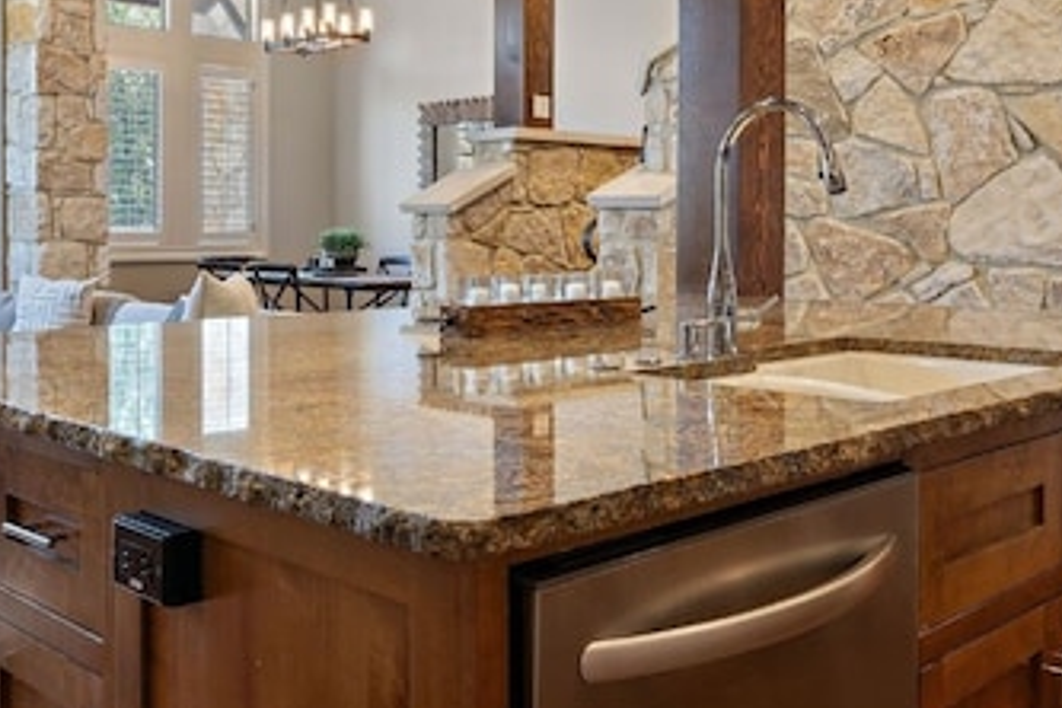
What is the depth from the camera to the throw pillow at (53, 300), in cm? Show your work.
Opposite edges: (14, 303), (91, 303)
Real size across the view ~ 33.0 cm
Apparent size = 91 - 14 = 77 px
Focal length ~ 1170 px
Distance = focal length * real size / apparent size = 1170 * 33.0 / 77 = 501.4 cm
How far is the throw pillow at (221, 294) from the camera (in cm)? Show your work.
Opposite edges: (182, 299), (259, 299)
Real size across the view ~ 28.4 cm
Apparent size = 259 - 182 = 77 px
Distance = focal length * real size / apparent size = 1170 * 28.4 / 77 = 431.5 cm
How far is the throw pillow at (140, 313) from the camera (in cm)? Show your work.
Opposite edges: (111, 314), (177, 310)
Real size across the view ~ 25.9 cm
Apparent size = sqrt((177 - 111)**2 + (314 - 310)**2) = 66 px
Distance = focal length * real size / apparent size = 1170 * 25.9 / 66 = 459.1 cm
